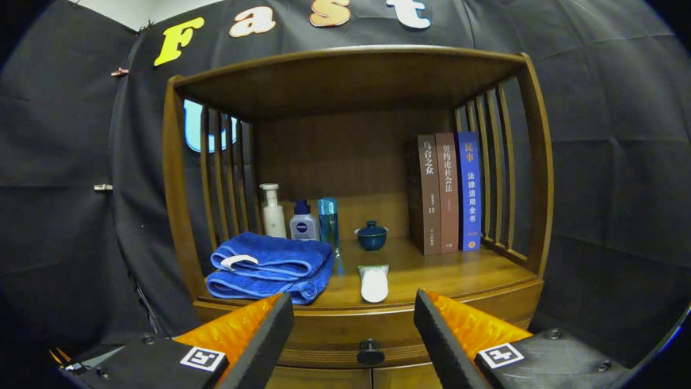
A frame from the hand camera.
| the white tube at (375, 283)/the table at (451, 273) farther from lens | the table |
| camera depth of the drawer at (347, 337) | 30.9 centimetres |
| distance camera to the surface at (466, 168) | 46.5 centimetres |
| camera range to the small dark blue lidded cup at (372, 235) | 53.8 centimetres |
| camera-to-folded blue towel at (269, 266) distance | 36.1 centimetres |
| the surface at (361, 20) z distance from camera | 96.2 centimetres |
| camera range gap the surface at (227, 121) over the surface at (181, 236) | 17.8 centimetres |
| estimated depth of the white pump bottle at (273, 211) | 53.1 centimetres |
